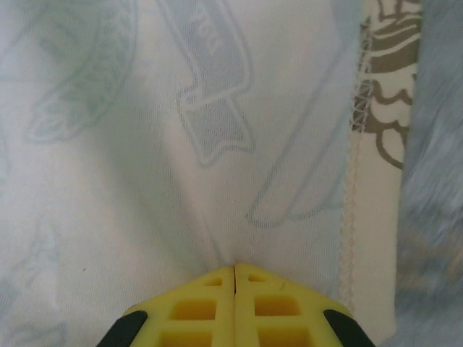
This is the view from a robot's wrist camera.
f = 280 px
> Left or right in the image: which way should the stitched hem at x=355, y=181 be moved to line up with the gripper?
left
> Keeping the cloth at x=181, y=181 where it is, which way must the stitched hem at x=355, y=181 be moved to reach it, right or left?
left
